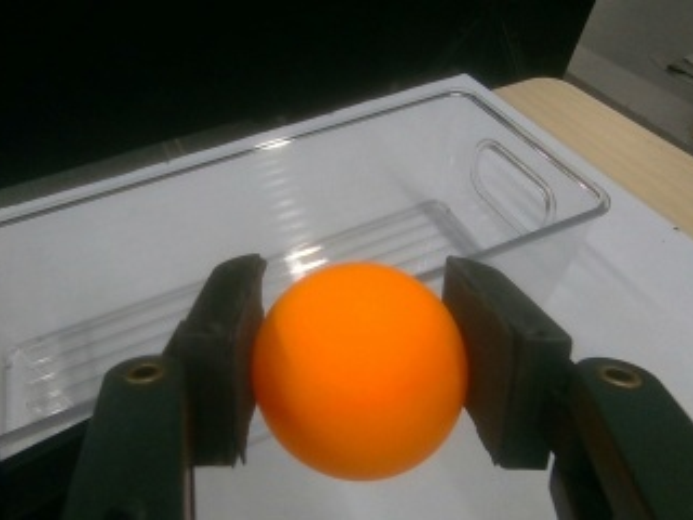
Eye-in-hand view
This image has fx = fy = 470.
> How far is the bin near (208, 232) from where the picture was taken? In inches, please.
8.9 inches
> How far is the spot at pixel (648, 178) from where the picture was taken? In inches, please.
13.4 inches
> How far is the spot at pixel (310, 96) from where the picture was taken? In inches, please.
45.3 inches
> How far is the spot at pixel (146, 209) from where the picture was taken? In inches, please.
7.9 inches
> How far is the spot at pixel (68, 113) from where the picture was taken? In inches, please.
35.9 inches
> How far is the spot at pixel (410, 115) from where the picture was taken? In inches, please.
9.2 inches
